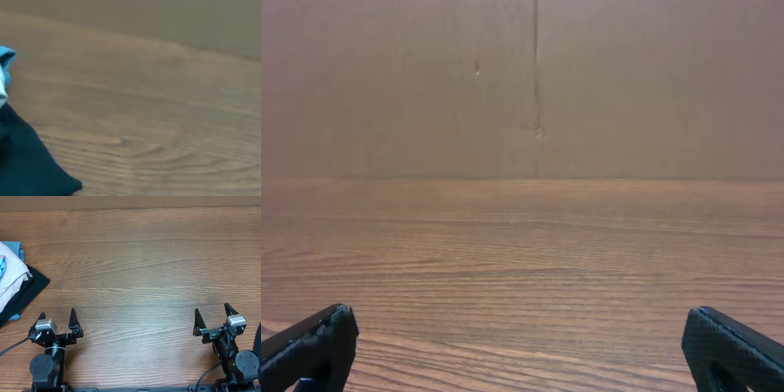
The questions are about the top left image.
how far apart the spot at (25, 108) and the spot at (171, 118)
(Unit: inches) Round it.
6 inches
distance camera the spot at (153, 9)
(Unit: inches) Round it.
24 inches
Find the distance between the spot at (171, 118) and the camera. (Unit: inches) Round it.
18 inches
Guess how far the spot at (25, 108) is from the lens. (Unit: inches) Round it.
17 inches
is the spot at (125, 11) further away than 16 inches from cam
Yes or no?
yes
